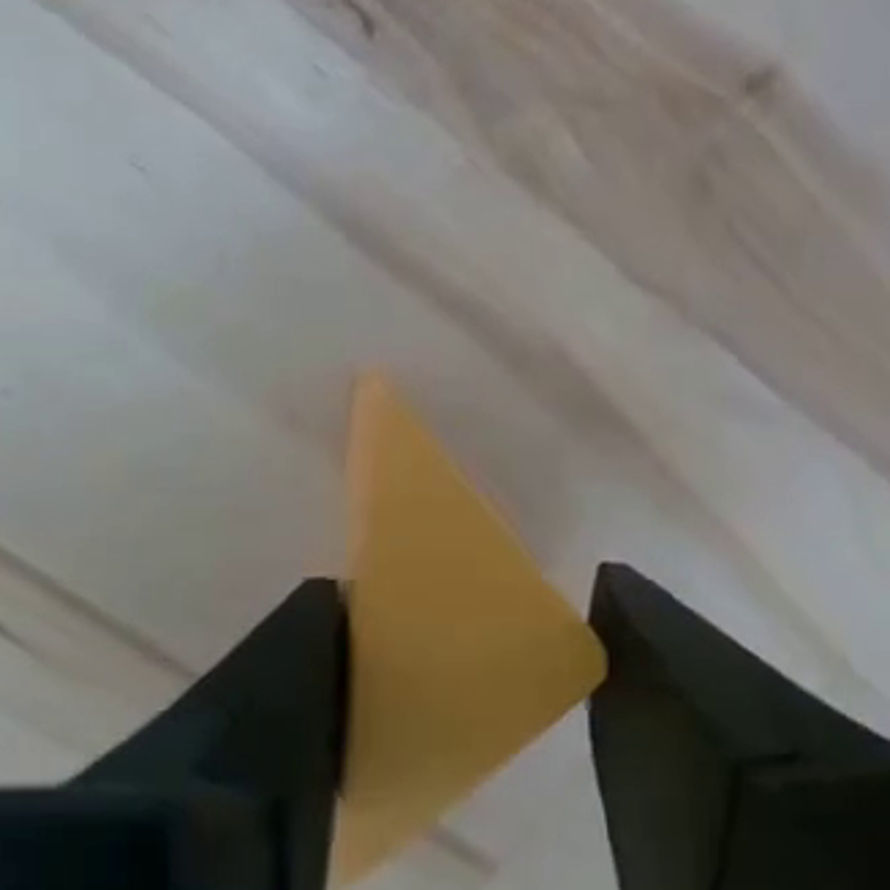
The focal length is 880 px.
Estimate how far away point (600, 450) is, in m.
0.118
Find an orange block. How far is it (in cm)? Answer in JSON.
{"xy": [445, 638], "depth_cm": 9.4}
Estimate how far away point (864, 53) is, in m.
0.110
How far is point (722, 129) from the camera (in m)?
0.111
